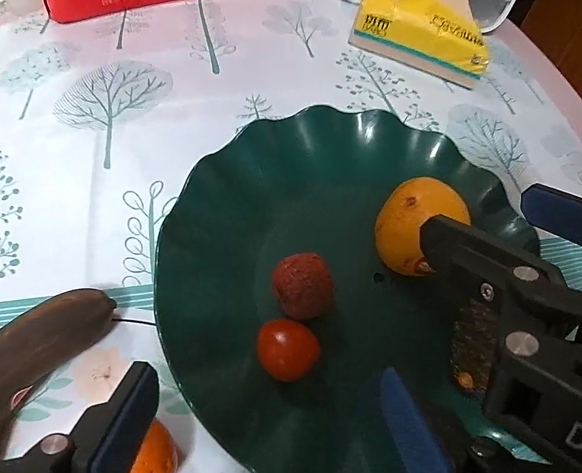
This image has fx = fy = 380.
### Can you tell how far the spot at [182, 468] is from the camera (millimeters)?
154 mm

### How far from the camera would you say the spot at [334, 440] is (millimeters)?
165 mm

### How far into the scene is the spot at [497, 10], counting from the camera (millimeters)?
397 mm

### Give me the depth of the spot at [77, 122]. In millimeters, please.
252 mm

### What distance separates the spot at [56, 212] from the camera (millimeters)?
212 mm

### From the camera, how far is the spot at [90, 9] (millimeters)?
320 mm

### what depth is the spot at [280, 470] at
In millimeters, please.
141 mm

